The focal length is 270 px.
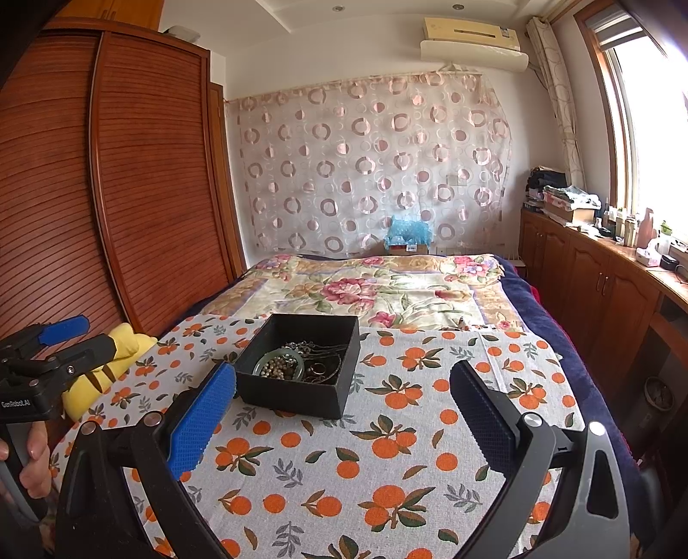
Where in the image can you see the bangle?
(277,359)

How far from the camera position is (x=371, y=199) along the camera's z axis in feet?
6.600

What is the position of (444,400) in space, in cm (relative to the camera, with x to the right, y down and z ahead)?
(11.5, 12.5, 26.6)

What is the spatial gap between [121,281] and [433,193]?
80.84 inches

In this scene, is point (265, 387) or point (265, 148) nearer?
point (265, 387)

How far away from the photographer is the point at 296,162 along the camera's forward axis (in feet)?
6.470

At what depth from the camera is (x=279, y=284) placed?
1.309 m

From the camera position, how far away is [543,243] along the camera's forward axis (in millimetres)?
1451

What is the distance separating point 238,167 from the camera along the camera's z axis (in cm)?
205.7

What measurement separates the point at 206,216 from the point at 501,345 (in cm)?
135.3

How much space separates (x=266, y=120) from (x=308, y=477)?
237.7 cm

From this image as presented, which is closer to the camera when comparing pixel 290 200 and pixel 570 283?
pixel 570 283

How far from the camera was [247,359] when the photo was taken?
305 millimetres

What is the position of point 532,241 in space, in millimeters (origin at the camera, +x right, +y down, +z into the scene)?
(1442, -370, 1619)

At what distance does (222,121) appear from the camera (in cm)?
180.7

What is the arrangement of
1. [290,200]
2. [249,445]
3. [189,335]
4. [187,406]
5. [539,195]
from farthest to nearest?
[290,200]
[539,195]
[189,335]
[249,445]
[187,406]

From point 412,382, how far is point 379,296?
0.825 m

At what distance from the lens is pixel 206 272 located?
1.223m
